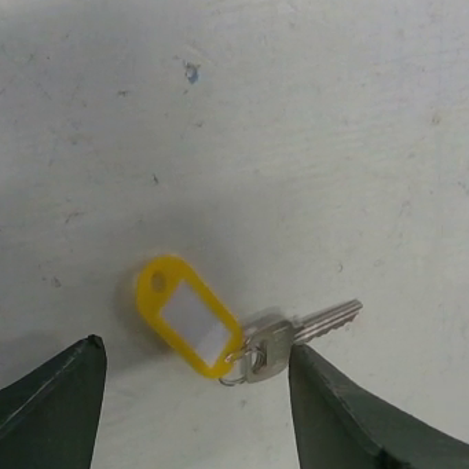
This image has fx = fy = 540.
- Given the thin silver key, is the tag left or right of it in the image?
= left
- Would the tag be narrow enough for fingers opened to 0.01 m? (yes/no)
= No.
